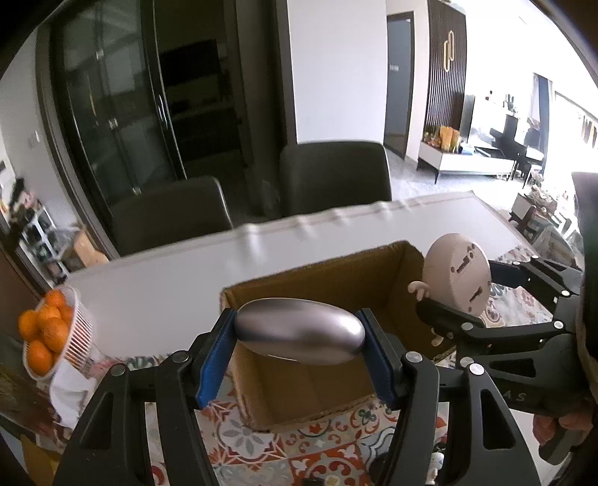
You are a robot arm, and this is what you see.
Prompt: For this image, determine the depth of the spot at pixel [355, 324].
A. 13.0 cm
B. 6.4 cm
C. 18.4 cm
D. 9.1 cm
Response: D. 9.1 cm

Prompt: For this image, determine the depth of the spot at pixel [475, 252].
A. 13.4 cm
B. 26.2 cm
C. 50.9 cm
D. 6.9 cm
Response: A. 13.4 cm

Prompt: For this image, determine the depth of the spot at pixel [463, 185].
A. 133.3 cm
B. 50.6 cm
C. 216.2 cm
D. 82.1 cm
Response: C. 216.2 cm

